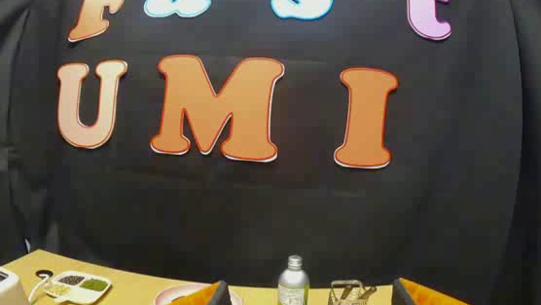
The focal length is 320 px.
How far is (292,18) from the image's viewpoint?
85.8 cm

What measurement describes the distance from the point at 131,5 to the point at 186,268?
1002mm

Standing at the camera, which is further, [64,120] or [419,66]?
[64,120]

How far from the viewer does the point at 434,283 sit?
0.84 metres

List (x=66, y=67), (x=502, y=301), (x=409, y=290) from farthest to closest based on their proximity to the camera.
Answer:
(x=66, y=67) > (x=502, y=301) > (x=409, y=290)

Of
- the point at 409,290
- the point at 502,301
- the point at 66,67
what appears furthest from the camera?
the point at 66,67

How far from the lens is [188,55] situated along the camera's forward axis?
0.89 metres

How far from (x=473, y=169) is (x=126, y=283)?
1.07 m

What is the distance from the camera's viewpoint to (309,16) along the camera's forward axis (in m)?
0.85

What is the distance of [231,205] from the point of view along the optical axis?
0.90 m

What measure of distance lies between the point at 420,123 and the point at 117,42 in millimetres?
1002

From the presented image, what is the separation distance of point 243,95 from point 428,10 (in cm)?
66.0

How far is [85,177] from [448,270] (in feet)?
4.07

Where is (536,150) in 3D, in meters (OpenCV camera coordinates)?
(0.825, -0.010, 0.743)

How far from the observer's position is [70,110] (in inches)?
37.17

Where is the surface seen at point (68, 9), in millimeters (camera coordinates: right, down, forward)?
(-812, -627, 932)

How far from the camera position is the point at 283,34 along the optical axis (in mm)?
861

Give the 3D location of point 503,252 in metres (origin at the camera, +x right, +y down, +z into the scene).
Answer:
(0.767, 0.391, 0.807)

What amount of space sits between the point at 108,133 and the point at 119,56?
0.29m

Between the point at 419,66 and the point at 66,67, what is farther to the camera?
the point at 66,67

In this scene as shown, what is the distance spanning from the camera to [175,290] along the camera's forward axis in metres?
0.70

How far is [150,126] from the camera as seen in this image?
2.978ft
